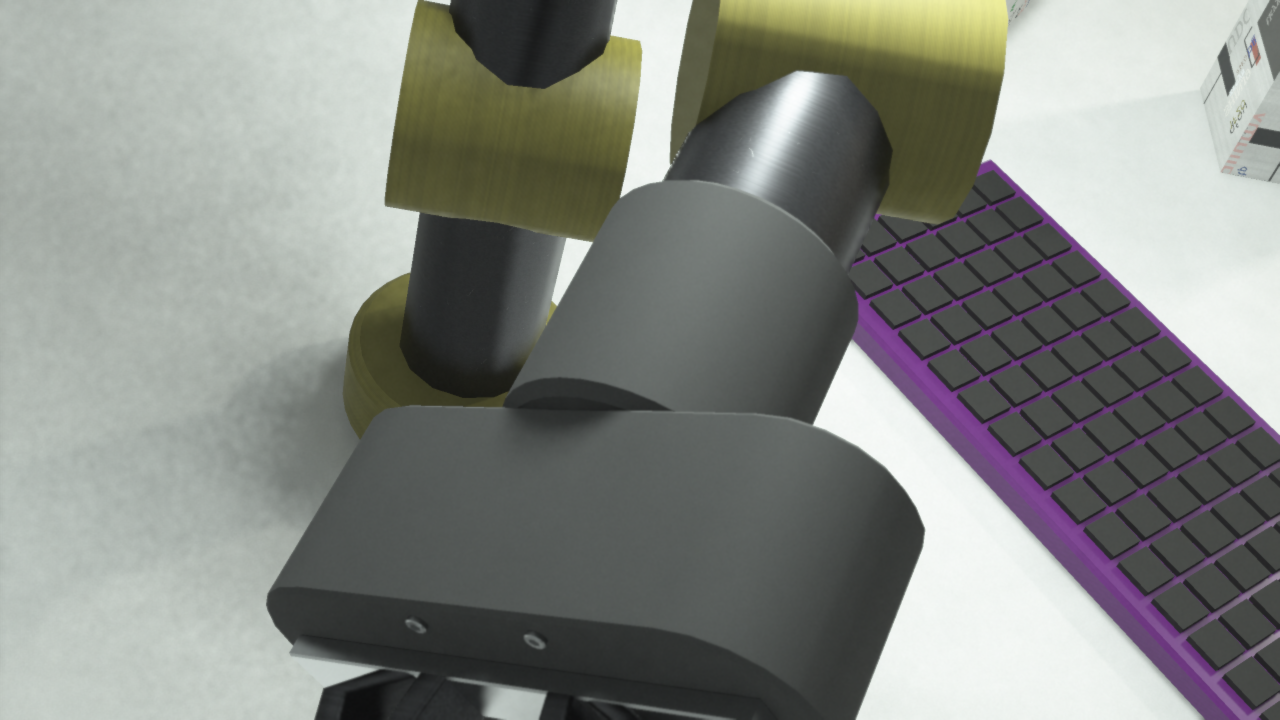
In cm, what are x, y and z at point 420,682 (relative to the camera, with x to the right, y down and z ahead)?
(-4.8, 7.0, 39.9)

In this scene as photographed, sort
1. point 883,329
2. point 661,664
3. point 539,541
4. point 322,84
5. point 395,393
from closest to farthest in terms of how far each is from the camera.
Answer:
point 661,664 < point 539,541 < point 395,393 < point 883,329 < point 322,84

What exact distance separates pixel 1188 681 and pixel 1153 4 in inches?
17.68

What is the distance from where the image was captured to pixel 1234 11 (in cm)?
101.1

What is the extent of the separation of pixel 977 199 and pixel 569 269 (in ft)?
0.64

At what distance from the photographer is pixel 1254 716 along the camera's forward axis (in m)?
0.68

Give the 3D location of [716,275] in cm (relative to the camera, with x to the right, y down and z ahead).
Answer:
(1.7, -1.9, 41.5)

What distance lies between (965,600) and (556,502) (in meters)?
0.35

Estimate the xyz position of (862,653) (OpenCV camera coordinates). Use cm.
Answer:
(4.4, 5.8, 36.2)

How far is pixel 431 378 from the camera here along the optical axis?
0.67 m

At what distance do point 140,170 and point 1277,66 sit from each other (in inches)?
20.63

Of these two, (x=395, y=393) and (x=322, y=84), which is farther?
(x=322, y=84)

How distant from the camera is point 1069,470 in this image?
0.74 meters

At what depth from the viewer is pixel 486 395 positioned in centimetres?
67.7

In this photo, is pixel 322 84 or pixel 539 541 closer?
pixel 539 541

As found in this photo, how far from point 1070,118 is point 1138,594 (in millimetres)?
301

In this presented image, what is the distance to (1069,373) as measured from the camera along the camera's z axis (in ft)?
2.54

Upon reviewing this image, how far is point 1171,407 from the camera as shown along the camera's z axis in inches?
30.38

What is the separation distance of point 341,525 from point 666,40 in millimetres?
520

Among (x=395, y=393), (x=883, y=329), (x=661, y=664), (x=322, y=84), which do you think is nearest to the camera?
(x=661, y=664)

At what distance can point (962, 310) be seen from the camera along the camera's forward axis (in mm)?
785

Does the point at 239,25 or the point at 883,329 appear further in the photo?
the point at 239,25

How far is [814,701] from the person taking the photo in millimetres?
349
